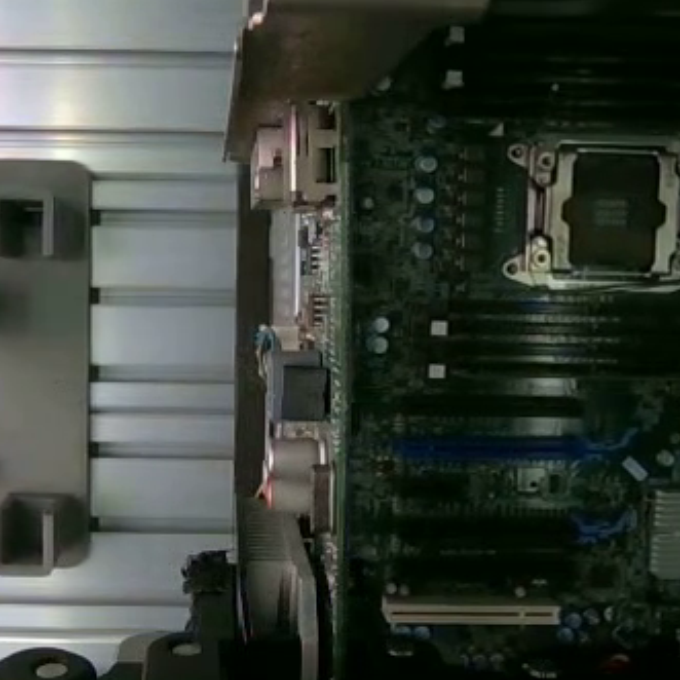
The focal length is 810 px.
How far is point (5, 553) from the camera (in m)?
0.38
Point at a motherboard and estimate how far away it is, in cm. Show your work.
Location: (596, 257)
Endpoints: (597, 25), (597, 648)
Size in pixels = 648 - 25 = 623 px
True size ≈ 30.6 cm
Depth = focal length × true size / size in pixels = 810 × 30.6 / 623 = 39.8 cm
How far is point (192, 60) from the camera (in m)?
0.40
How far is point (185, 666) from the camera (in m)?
0.10
